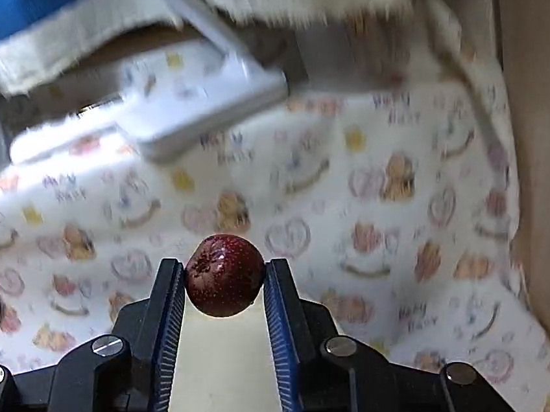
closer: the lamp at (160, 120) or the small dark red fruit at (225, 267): small dark red fruit
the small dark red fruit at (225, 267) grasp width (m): 0.023
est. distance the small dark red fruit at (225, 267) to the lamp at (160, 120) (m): 0.182
